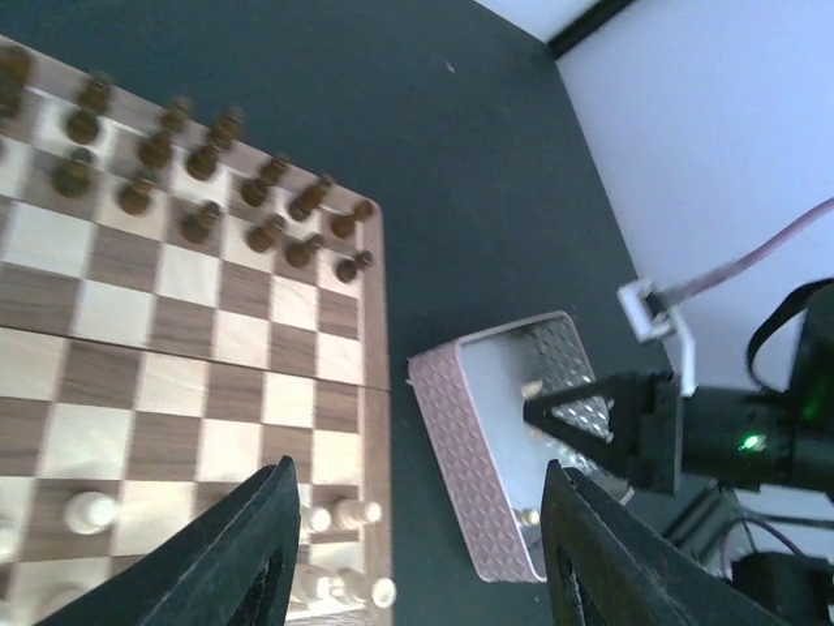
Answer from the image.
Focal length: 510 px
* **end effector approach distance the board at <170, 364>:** 0.136 metres
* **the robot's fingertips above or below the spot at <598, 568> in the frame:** above
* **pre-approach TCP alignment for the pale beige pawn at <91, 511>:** left by 0.124 metres; down by 0.077 metres
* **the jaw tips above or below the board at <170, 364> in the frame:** below
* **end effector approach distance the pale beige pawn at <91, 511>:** 0.066 metres
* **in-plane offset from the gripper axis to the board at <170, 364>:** left by 0.122 metres; down by 0.054 metres
